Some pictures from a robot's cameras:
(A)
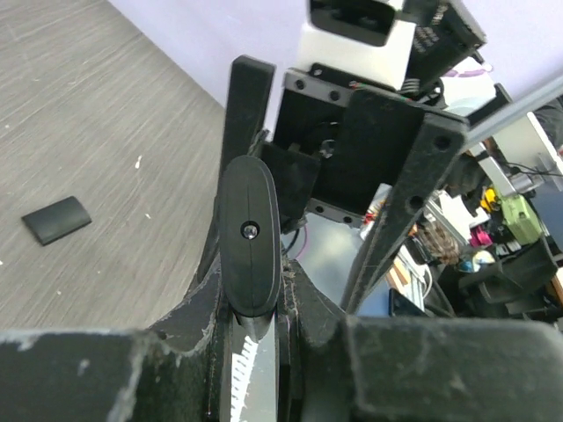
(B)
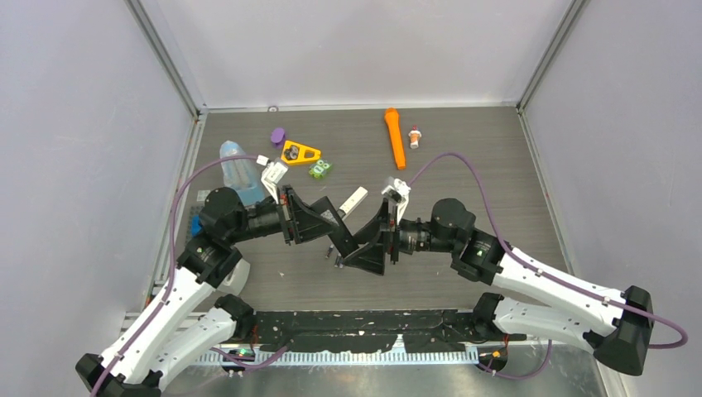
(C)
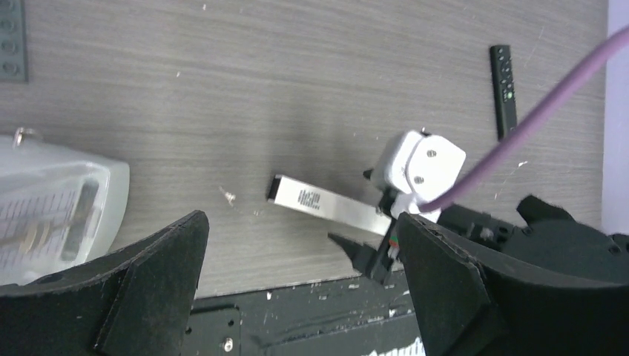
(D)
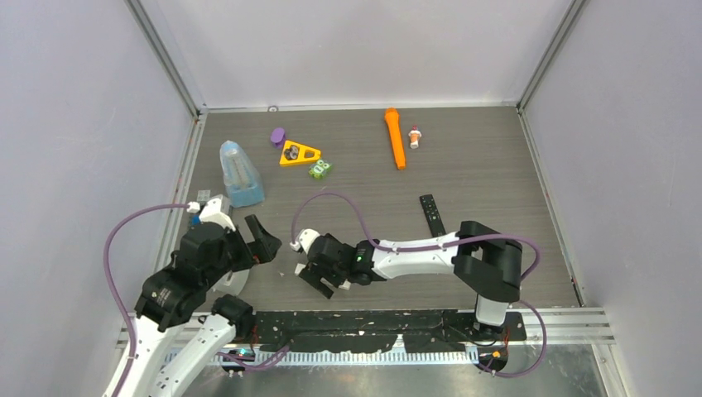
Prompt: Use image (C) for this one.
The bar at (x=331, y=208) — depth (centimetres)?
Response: Maybe 35.5 cm.

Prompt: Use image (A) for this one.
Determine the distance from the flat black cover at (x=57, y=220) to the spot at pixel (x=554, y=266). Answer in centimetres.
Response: Approximately 292.5 cm.

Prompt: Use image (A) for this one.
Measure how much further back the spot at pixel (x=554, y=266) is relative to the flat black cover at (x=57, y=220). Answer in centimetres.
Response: Something like 208.5 cm.

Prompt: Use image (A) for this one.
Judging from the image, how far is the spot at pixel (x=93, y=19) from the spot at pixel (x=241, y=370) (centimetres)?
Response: 61.8 cm or so.

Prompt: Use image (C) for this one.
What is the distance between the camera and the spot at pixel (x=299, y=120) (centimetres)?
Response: Looks like 36.1 cm.

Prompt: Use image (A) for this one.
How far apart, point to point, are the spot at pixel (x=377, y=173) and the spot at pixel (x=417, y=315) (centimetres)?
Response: roughly 78.1 cm

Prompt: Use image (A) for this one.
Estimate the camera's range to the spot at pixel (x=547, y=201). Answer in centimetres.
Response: It's about 89.3 cm away.

